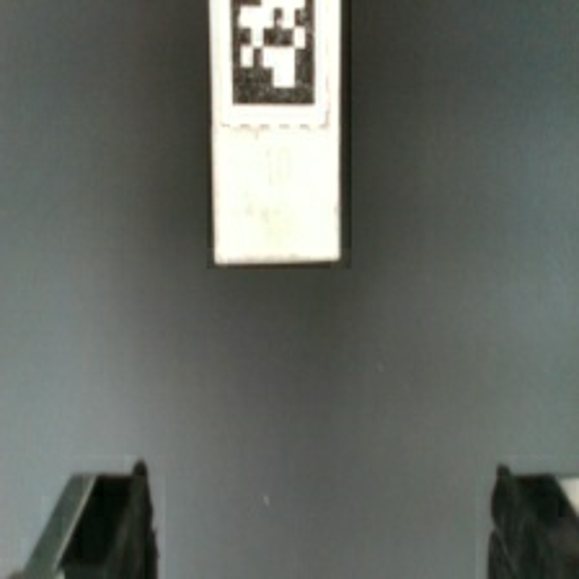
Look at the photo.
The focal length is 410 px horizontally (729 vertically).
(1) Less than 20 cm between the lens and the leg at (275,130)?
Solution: Yes.
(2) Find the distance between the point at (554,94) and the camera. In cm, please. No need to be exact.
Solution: Maybe 13 cm.
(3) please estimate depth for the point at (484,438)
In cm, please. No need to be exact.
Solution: The camera is 14 cm from the point at (484,438).
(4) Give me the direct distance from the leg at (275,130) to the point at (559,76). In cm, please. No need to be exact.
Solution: ~10 cm
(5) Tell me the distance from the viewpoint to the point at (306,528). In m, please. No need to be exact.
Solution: The camera is 0.14 m from the point at (306,528).
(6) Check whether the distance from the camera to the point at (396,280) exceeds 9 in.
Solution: No.
